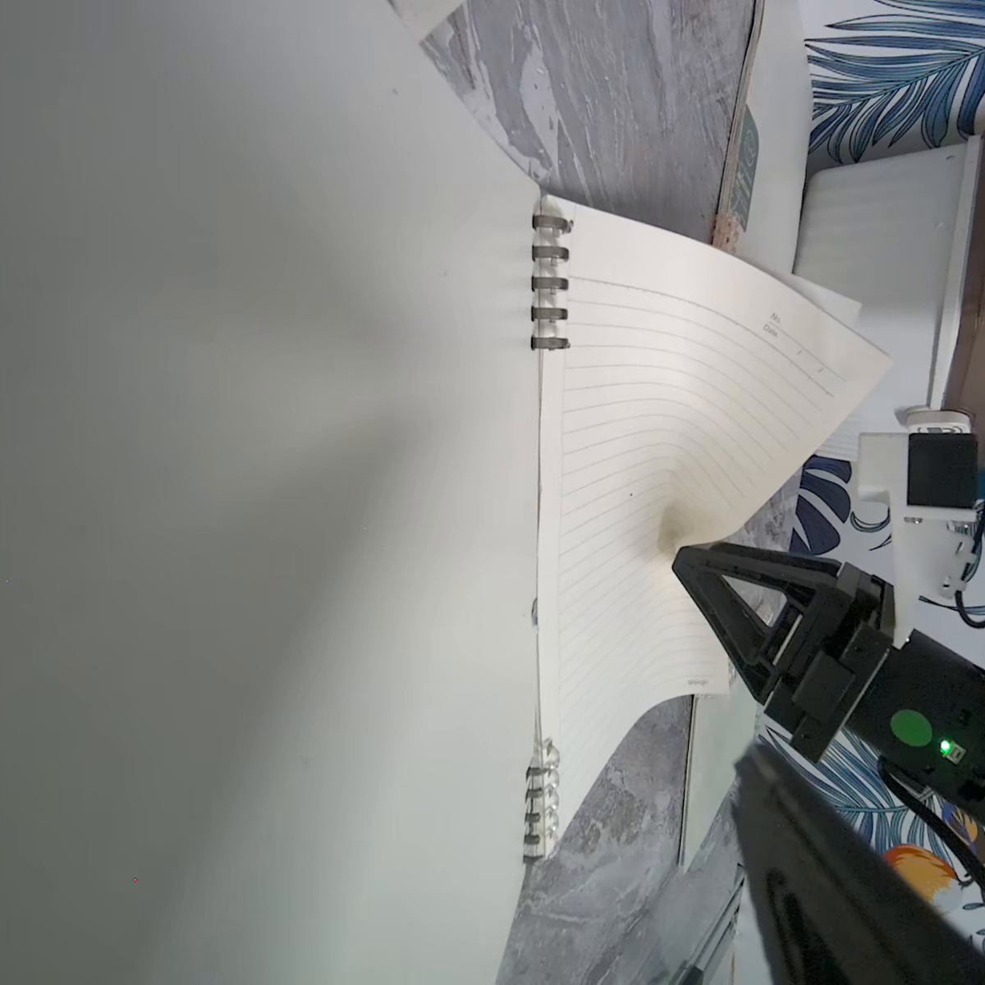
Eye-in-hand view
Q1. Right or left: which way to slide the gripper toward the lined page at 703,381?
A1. My answer: right.

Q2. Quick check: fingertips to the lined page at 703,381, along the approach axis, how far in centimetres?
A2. I'd say 21.5 cm.

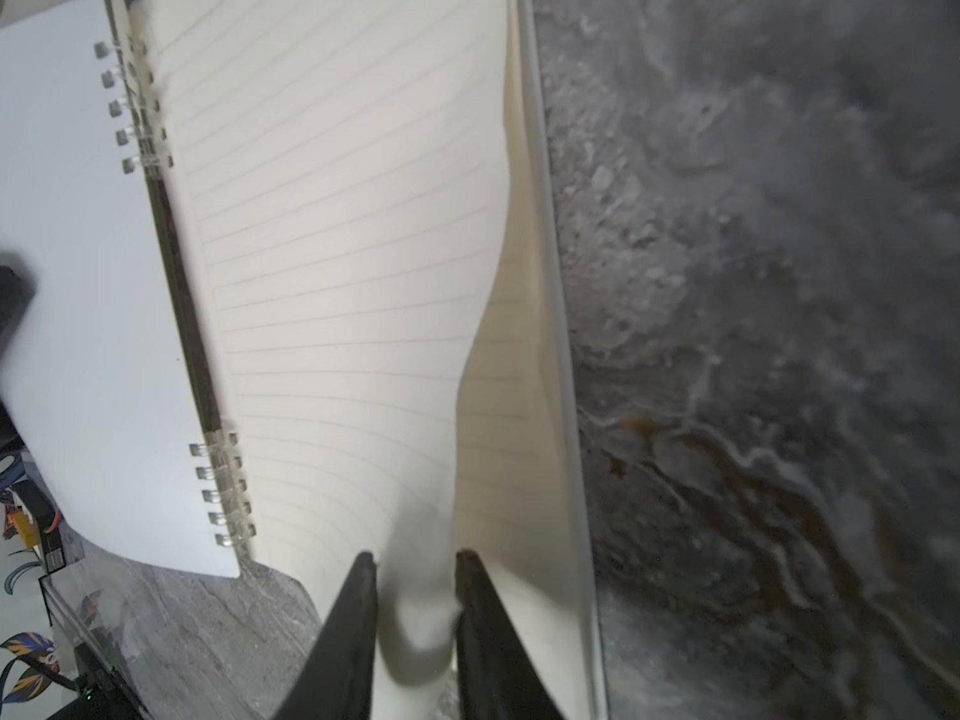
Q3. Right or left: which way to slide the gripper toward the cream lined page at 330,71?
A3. My answer: left.

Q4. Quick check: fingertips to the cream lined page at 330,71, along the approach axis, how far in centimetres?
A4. I'd say 5.6 cm.

